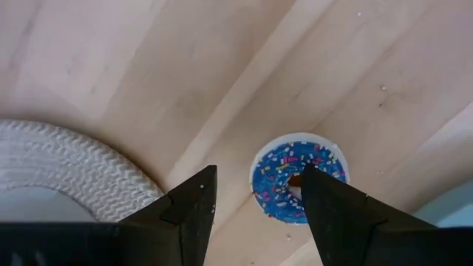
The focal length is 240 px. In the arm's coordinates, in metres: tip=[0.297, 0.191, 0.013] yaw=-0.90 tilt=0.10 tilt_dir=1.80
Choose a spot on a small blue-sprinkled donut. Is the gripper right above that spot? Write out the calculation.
Small blue-sprinkled donut: at (297, 187)
Where the gripper would land: (260, 172)
Offset right in the image ≈ 0.018 m
Offset up in the image ≈ -0.008 m
Image right, in the arm's axes = (cos(yaw), sin(yaw)) = (cos(-0.90), sin(-0.90)) = (0.622, -0.783)
Image up, in the arm's axes = (-sin(yaw), cos(yaw)) = (0.783, 0.622)
Move = offset right * image right + offset up * image up = 0.018 * (0.622, -0.783) + (-0.008) * (0.783, 0.622) = (0.005, -0.019) m
Target = tip + move = (0.297, 0.191) + (0.005, -0.019) = (0.302, 0.172) m
Distance to move = sqrt(0.005^2 + (-0.019)^2) = 0.01965 m
Lined up (within 0.02 m)? 0.01965 < 0.02, so yes
